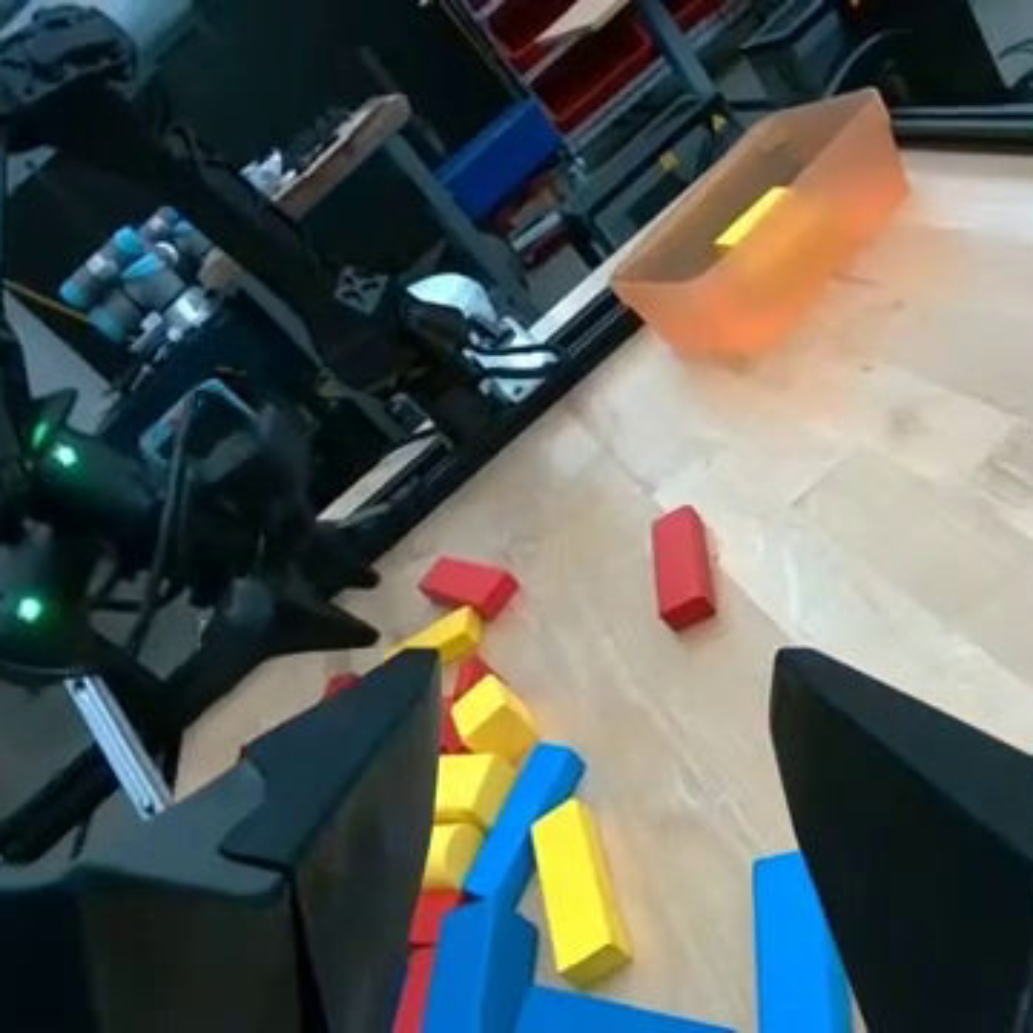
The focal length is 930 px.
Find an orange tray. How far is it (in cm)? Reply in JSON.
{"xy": [724, 274], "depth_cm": 58.4}
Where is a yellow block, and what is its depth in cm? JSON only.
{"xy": [589, 936], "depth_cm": 34.9}
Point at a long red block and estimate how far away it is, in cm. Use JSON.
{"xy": [443, 899], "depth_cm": 41.3}
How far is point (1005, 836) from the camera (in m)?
0.063
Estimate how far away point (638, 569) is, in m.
0.519
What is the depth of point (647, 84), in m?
3.564
